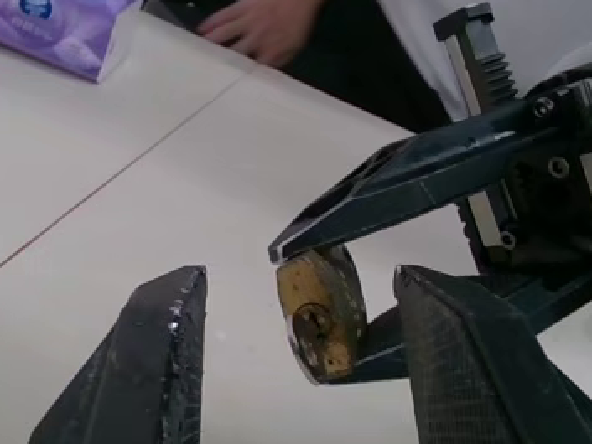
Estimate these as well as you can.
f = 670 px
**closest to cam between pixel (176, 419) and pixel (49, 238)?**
pixel (176, 419)

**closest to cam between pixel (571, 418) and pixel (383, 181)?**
pixel (571, 418)

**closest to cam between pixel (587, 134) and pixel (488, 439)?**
pixel (488, 439)

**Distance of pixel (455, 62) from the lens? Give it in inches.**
6.6

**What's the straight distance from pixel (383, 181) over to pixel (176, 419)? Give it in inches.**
3.1

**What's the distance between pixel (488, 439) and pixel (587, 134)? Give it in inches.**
4.0

